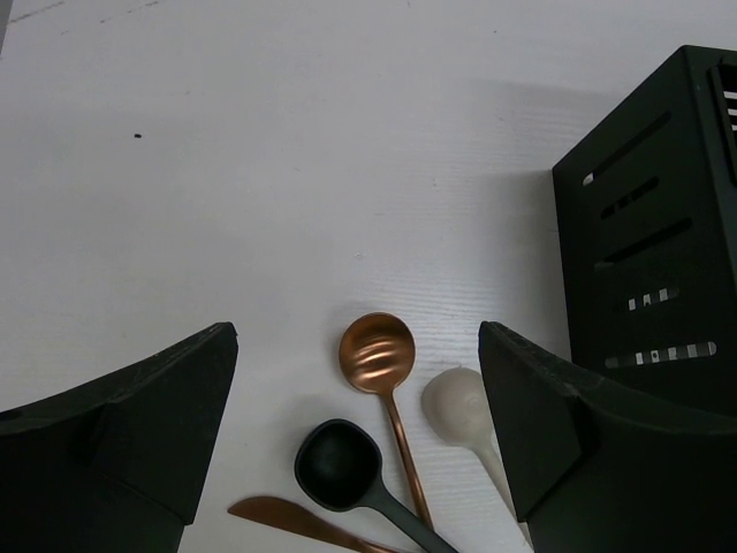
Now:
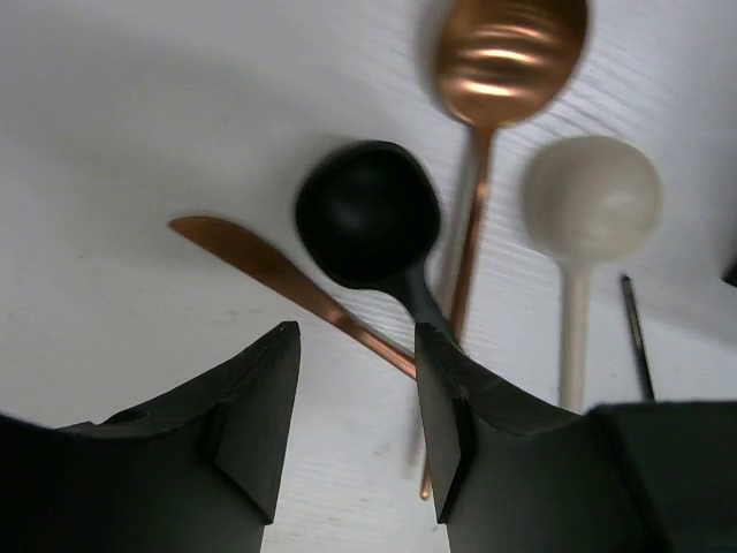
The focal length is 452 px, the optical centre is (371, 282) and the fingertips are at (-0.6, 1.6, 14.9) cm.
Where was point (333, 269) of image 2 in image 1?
[328, 503]
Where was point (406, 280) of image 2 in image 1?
[375, 495]
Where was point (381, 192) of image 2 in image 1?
[340, 447]
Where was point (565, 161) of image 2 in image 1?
[435, 390]
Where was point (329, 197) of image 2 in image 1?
[313, 460]
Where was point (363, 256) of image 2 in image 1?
[344, 489]
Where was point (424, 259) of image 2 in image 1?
[381, 478]
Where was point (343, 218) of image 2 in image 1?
[324, 469]
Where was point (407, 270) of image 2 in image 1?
[372, 488]
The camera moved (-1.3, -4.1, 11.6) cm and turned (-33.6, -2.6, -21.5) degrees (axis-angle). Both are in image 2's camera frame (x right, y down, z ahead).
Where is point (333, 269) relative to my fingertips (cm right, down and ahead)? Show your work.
In image 1: (328, 503)
Lens distortion: small
Without the rotation = (328, 503) rotated by (33.6, 2.6, 21.5) degrees = (328, 203)
Disparity in y = 203 − 269 = -66 px
Pixels from centre = 203 − 282 = -79 px
Depth = (focal length × move down − pixels from centre × move ahead) ÷ disparity = (452 × (-4.1) − (-79) × 11.6) ÷ (-66) = (-1853.2 − (-916.4)) ÷ (-66) = -936.8 ÷ (-66) = 14.2 cm
Right of the camera = (x − centre x) × depth ÷ focal length = (333 − 371) × 14.2 ÷ 452 = -1.2 cm
Down from the camera = (y − centre y) × depth ÷ focal length = (269 − 282) × 14.2 ÷ 452 = -0.4 cm
Offset = (right, down, depth) − fingertips = (-1.2, -0.4, 14.2) − (-0.6, 1.6, 14.9) = (-0.6, -2.0, -0.7) cm
Would closing now pinch that exact spot? no
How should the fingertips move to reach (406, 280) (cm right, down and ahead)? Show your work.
In image 1: (375, 495)
Lens distortion: small
Without the rotation = (375, 495) rotated by (33.6, 2.6, 21.5) degrees = (371, 213)
Disparity in y = 213 − 280 = -67 px
Pixels from centre = 213 − 282 = -69 px
Depth = (focal length × move down − pixels from centre × move ahead) ÷ disparity = (452 × (-4.1) − (-69) × 11.6) ÷ (-67) = (-1853.2 − (-800.4)) ÷ (-67) = -1052.8 ÷ (-67) = 15.7 cm
Right of the camera = (x − centre x) × depth ÷ focal length = (406 − 371) × 15.7 ÷ 452 = 1.2 cm
Down from the camera = (y − centre y) × depth ÷ focal length = (280 − 282) × 15.7 ÷ 452 = -0.1 cm
Offset = (right, down, depth) − fingertips = (1.2, -0.1, 15.7) − (-0.6, 1.6, 14.9) = (1.8, -1.7, 0.8) cm
Would closing now pinch that exact spot? no
